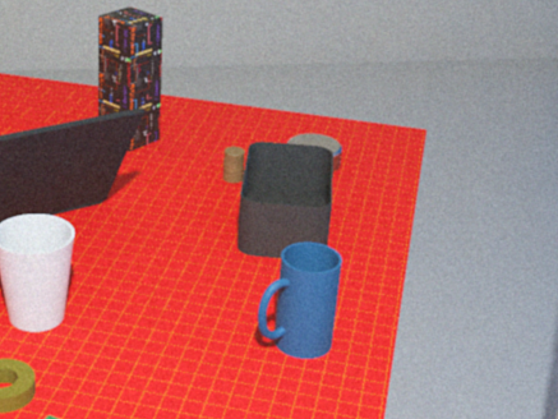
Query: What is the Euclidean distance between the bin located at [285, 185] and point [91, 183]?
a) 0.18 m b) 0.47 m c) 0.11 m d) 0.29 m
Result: d
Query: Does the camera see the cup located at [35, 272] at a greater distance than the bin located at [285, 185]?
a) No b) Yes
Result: a
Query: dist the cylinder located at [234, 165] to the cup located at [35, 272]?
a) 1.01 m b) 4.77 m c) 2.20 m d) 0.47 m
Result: d
